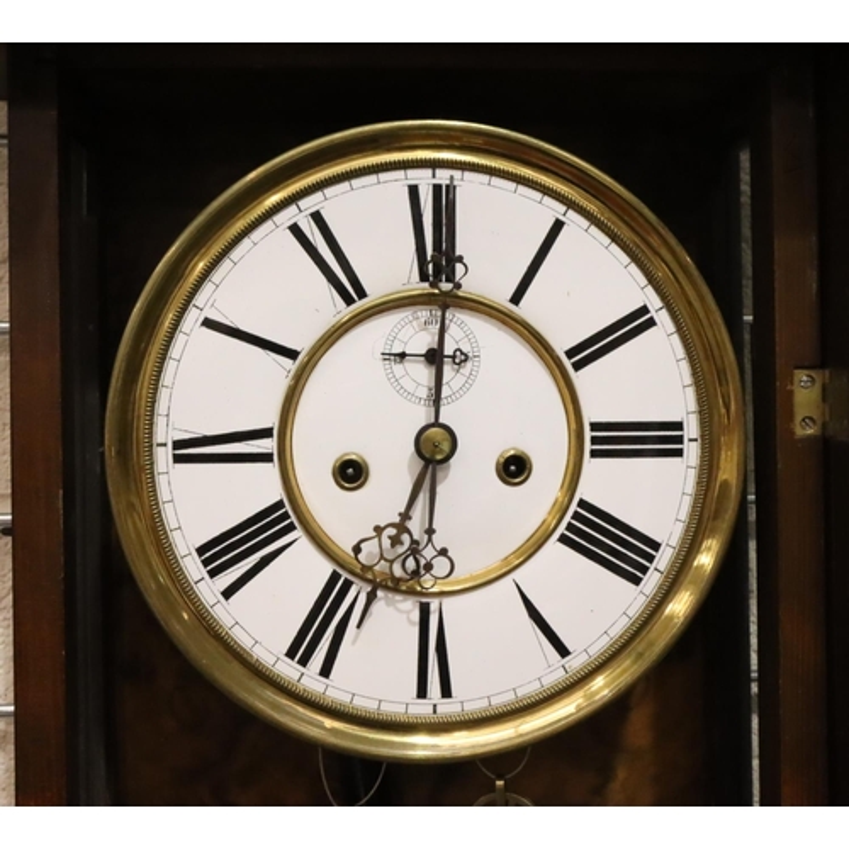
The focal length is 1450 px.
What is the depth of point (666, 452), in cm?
44.5
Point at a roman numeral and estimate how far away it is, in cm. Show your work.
Position in the image: (325, 625)
Endpoints: (306, 666), (343, 576)
Size in pixels = √((343 - 306)² + (666 - 576)²) = 97 px
True size ≈ 3.0 cm
Distance = focal length × true size / size in pixels = 1450 × 3.0 / 97 = 44.8 cm
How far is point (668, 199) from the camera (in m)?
0.488
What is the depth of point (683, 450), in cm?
44.4
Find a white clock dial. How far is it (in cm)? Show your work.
Position in the image: (430, 447)
Endpoints: (404, 753), (455, 157)
Size in pixels = √((455 - 404)² + (753 - 157)²) = 598 px
True size ≈ 18.3 cm
Distance = focal length × true size / size in pixels = 1450 × 18.3 / 598 = 44.4 cm
